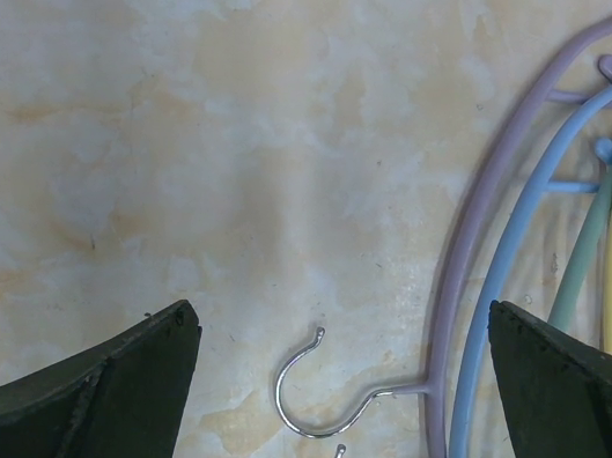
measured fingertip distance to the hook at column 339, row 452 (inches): 5
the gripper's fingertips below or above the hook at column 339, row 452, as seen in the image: above
